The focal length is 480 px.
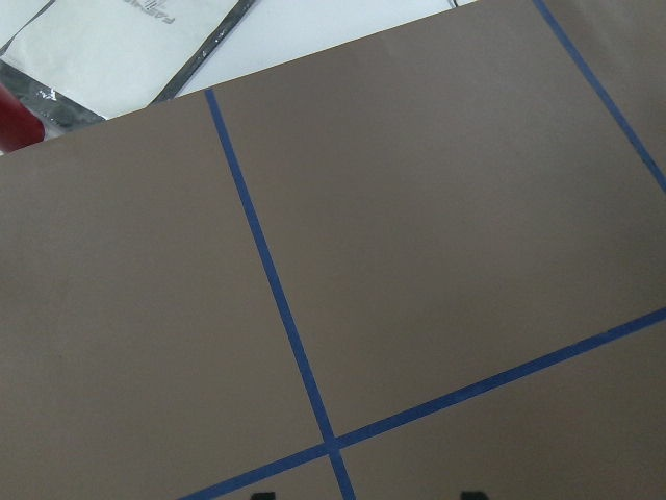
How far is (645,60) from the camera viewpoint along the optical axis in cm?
53.5

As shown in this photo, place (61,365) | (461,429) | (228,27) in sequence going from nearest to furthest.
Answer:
(461,429), (61,365), (228,27)

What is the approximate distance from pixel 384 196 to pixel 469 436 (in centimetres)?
23.7

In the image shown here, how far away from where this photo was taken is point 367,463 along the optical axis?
0.411m

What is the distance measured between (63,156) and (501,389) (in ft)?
1.639

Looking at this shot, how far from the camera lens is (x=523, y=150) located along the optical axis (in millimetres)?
503

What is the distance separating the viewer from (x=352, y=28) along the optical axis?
0.614 m

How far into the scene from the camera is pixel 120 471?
415 millimetres

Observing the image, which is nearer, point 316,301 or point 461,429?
point 461,429

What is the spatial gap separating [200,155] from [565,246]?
38.1 centimetres

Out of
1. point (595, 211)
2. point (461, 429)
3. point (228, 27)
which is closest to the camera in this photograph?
point (461, 429)

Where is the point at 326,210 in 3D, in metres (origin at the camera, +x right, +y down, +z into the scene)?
(-0.007, -0.042, 0.489)

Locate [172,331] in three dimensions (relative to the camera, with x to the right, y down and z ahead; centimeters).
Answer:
(-15.1, 7.4, 45.3)

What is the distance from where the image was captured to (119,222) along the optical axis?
492 millimetres

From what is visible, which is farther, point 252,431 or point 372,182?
point 372,182

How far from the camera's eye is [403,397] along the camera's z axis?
42.7 centimetres

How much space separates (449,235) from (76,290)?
36.7cm

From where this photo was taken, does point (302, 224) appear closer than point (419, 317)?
No

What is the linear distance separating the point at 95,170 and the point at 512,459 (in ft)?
1.615

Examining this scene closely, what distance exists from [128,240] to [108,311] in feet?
0.241

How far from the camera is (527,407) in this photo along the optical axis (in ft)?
1.380

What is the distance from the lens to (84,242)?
486 millimetres

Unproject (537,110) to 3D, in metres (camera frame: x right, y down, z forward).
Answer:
(0.218, -0.152, 0.518)
